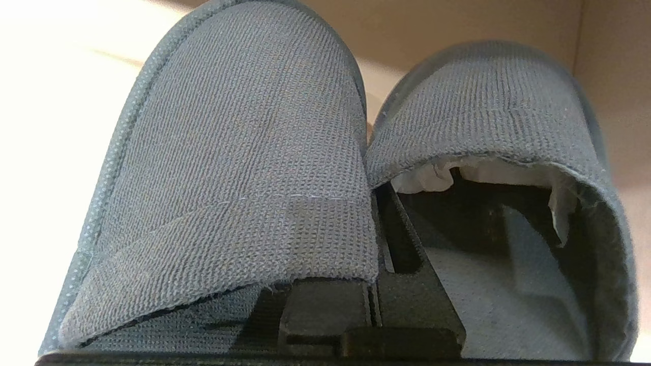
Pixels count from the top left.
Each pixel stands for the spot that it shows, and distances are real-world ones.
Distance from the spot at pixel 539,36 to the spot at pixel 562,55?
approximately 3.4 cm
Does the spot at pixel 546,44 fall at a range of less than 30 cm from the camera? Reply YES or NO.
NO
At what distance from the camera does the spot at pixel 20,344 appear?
approximately 35.7 cm
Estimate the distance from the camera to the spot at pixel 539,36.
approximately 39.2 cm
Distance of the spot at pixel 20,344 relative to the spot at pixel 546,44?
approximately 69.1 cm
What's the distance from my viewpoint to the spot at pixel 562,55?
approximately 38.5 cm
